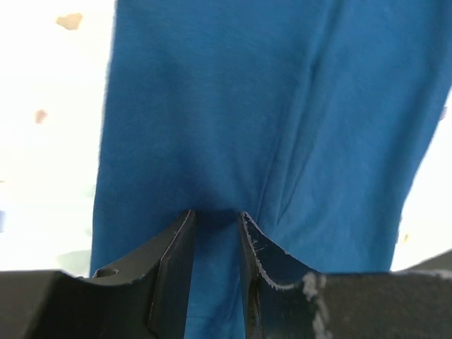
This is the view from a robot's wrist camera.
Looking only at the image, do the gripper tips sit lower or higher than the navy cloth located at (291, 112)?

Lower.

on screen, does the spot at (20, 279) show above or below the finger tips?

Below.

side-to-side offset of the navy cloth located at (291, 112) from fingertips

Right 1.7 in.

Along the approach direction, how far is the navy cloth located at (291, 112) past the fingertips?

Roughly 1.8 in.

